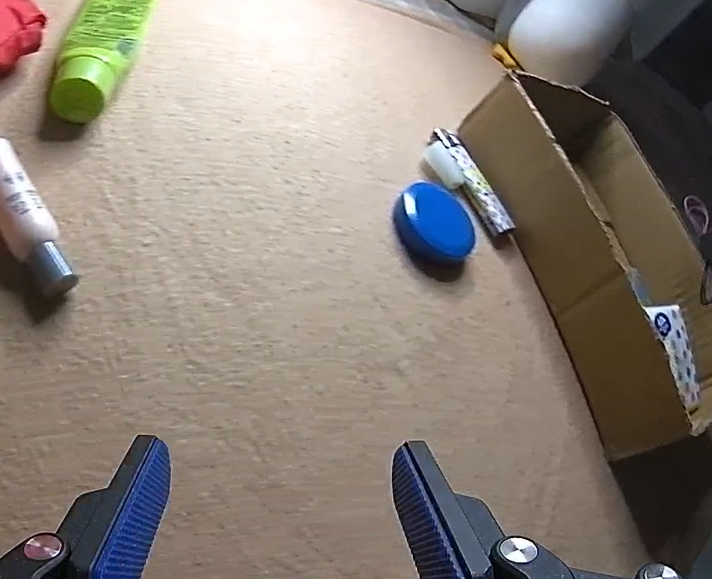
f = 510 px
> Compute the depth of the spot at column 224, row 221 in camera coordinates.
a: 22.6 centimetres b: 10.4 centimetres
a
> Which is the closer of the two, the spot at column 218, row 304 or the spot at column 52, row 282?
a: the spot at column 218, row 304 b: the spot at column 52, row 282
b
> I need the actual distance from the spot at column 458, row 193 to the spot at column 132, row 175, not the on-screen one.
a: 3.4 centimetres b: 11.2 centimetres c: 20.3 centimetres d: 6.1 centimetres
c
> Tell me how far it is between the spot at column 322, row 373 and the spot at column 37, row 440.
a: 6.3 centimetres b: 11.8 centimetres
b
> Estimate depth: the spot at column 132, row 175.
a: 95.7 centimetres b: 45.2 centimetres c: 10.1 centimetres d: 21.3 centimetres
d
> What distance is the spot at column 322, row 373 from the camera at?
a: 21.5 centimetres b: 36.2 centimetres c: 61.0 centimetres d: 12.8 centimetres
a
